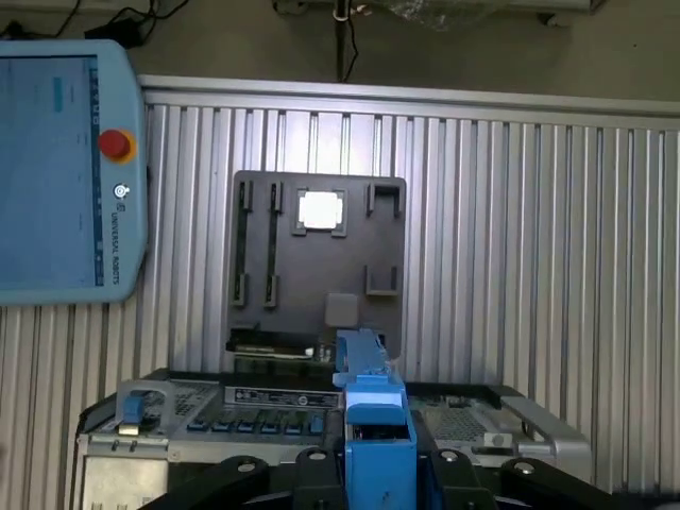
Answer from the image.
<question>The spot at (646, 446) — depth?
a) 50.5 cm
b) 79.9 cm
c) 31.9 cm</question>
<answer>a</answer>
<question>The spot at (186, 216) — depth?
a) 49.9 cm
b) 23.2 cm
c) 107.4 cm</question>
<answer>a</answer>
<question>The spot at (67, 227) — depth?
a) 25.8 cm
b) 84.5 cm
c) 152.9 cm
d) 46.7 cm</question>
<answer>d</answer>
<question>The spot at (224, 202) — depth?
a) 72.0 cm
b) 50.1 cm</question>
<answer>b</answer>
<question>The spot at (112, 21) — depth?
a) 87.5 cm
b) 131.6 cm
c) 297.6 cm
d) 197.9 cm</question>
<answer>b</answer>
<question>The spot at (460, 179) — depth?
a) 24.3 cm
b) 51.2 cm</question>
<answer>b</answer>
